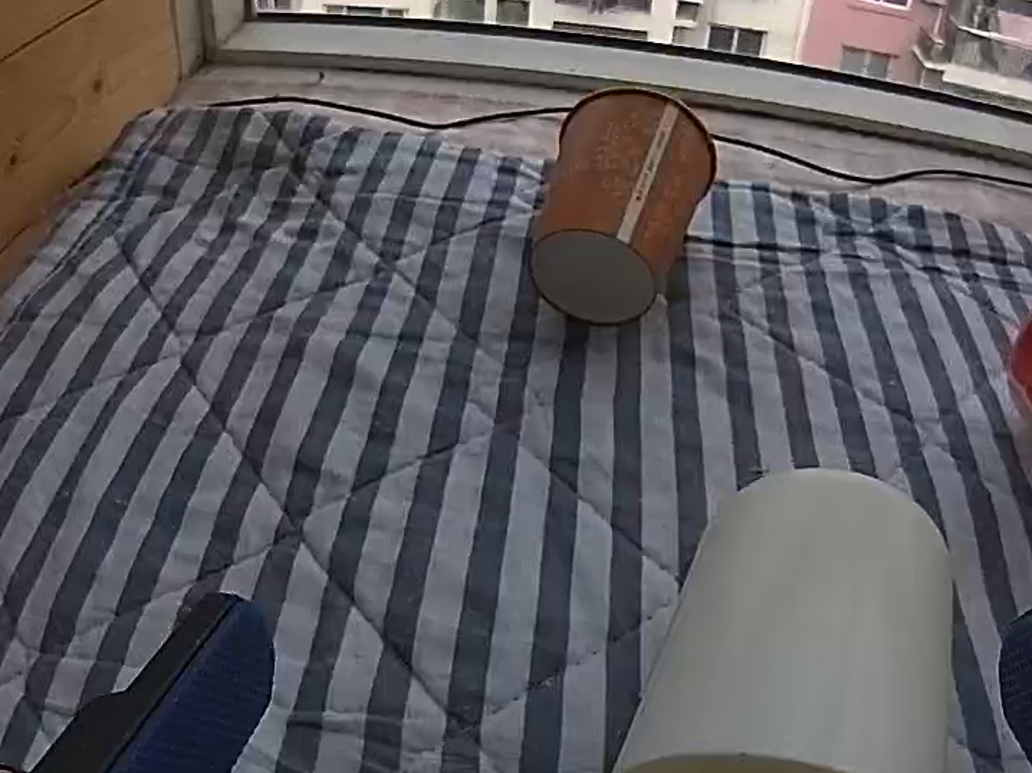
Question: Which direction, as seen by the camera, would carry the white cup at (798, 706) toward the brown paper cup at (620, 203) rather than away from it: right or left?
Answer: left

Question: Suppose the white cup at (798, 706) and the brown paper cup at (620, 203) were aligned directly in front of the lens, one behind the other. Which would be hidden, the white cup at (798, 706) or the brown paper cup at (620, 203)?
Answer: the brown paper cup

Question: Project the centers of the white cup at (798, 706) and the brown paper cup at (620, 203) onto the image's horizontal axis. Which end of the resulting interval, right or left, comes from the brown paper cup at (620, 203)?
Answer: left

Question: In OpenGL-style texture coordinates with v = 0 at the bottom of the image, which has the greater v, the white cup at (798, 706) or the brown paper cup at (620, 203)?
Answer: the brown paper cup

